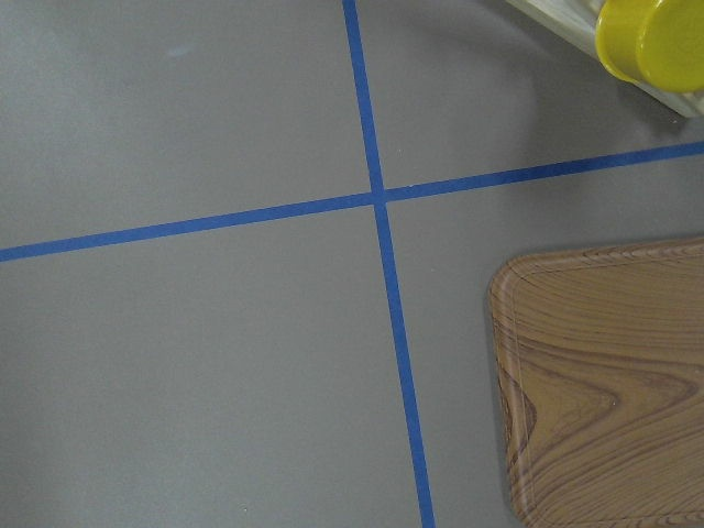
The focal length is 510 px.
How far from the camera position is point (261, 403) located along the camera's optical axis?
0.416 m

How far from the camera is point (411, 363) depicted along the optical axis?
16.22 inches

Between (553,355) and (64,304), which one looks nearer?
(553,355)

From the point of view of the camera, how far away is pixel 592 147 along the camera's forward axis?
1.344ft

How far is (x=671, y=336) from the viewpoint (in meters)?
0.393

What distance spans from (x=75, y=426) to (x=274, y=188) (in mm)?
256

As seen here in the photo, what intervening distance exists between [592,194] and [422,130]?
0.476ft

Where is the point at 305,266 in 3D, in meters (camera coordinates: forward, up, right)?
(0.416, 0.000, -0.038)

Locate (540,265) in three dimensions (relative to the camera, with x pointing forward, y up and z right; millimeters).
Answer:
(397, 0, 147)

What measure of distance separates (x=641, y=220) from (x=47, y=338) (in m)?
0.493

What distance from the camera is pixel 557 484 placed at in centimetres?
39.5

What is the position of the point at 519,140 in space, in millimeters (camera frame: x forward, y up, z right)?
(411, 102, 135)

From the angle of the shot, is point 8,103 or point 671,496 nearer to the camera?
point 671,496

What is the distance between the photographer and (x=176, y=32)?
42.1 cm

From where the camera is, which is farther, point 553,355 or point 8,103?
point 8,103

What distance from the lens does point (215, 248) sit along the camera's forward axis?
0.418 m

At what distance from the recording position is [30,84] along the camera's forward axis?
424mm

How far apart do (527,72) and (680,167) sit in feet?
0.473

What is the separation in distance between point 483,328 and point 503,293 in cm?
3.4

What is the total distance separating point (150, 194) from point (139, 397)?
16.8cm

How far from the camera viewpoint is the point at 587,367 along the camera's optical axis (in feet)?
1.295
